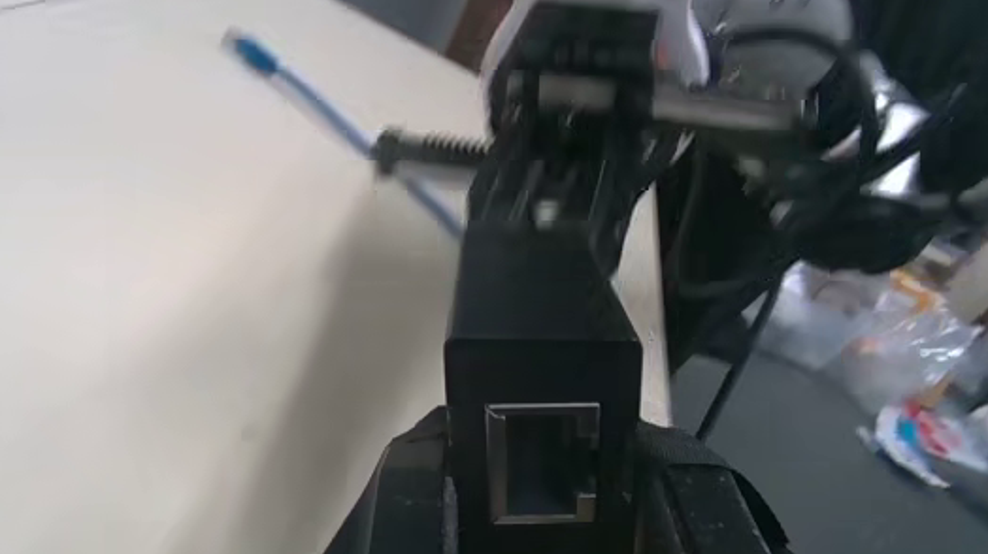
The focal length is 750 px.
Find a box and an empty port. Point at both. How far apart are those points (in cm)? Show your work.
Box: at (543, 374), depth ≈ 7.8 cm
Empty port: at (543, 462), depth ≈ 7.9 cm
Difference across the image ≈ 0.9 cm
Depth difference = 7.9 - 7.8 = 0.1 cm
Distance = √(difference across the image² + depth difference²) = √(0.9² + 0.1²) = 0.9 cm
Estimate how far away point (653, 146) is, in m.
0.20
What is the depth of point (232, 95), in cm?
39.3
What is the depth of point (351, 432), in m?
0.25
